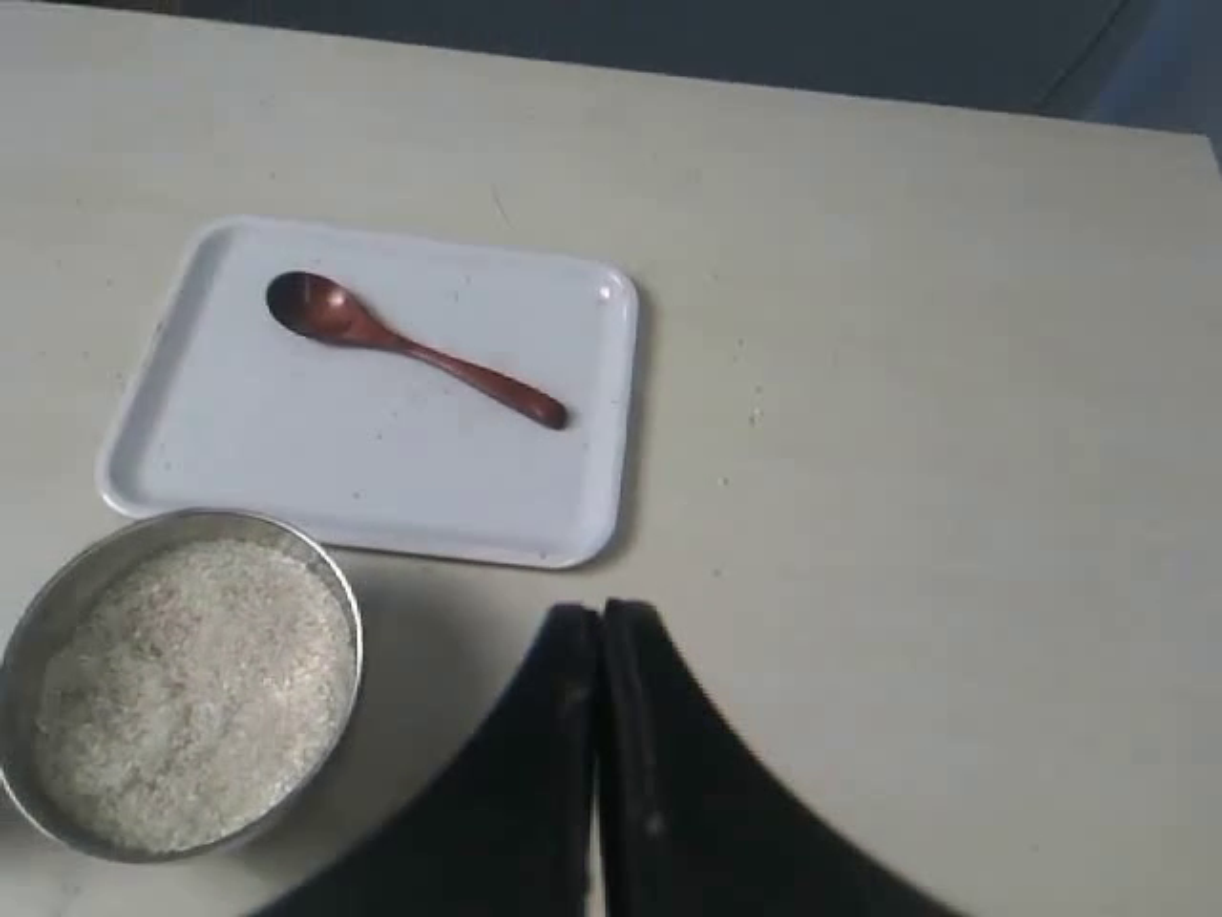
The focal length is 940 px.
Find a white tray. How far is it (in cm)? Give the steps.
Position in the image: (212, 461)
Opposite edges: (143, 361), (630, 423)
Apparent span = sqrt((630 - 143)**2 + (423 - 361)**2) = 491 px
Real span ~ 25.9 cm
Distance from the camera = focal length * real span / apparent span = 940 * 25.9 / 491 = 49.6 cm
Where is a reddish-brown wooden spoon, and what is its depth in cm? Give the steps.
Position in the image: (411, 352)
Opposite edges: (267, 289), (546, 394)
Apparent span = sqrt((546 - 267)**2 + (394 - 289)**2) = 298 px
Real span ~ 16.6 cm
Distance from the camera = focal length * real span / apparent span = 940 * 16.6 / 298 = 52.4 cm
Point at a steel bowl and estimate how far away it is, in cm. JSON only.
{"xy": [31, 614], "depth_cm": 37.4}
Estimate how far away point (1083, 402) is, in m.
0.544
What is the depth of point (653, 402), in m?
0.521
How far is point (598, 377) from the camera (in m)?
0.524
